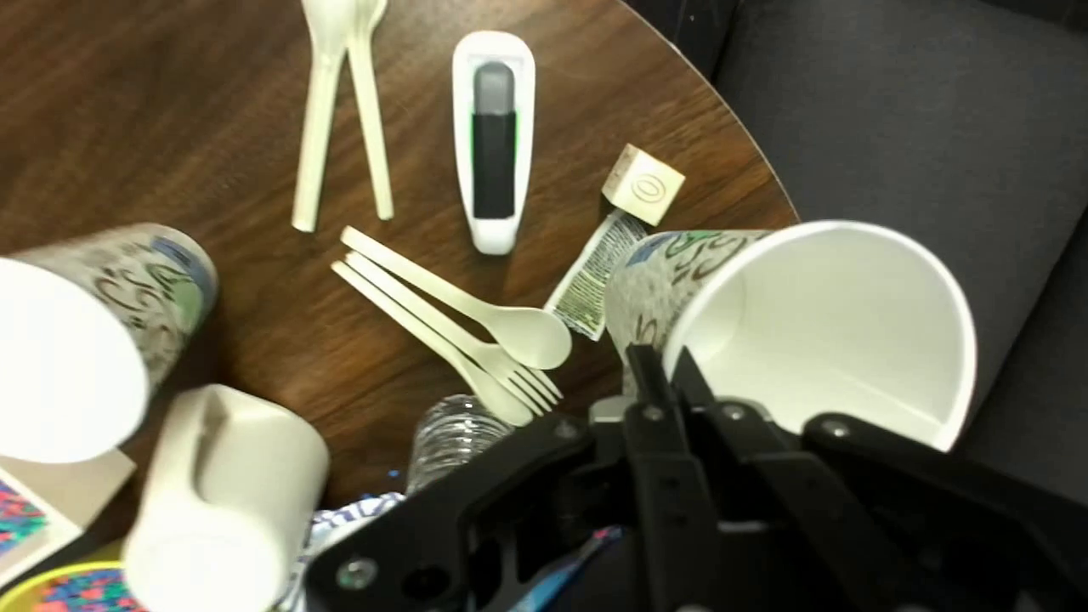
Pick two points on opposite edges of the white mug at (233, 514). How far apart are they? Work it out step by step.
True size ≈ 8.4 cm
Endpoints: (144, 483), (305, 539)
Size in the image = √((305 - 144)² + (539 - 483)²) = 170 px
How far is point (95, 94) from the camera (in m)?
0.314
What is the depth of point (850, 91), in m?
1.031
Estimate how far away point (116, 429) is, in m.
0.262
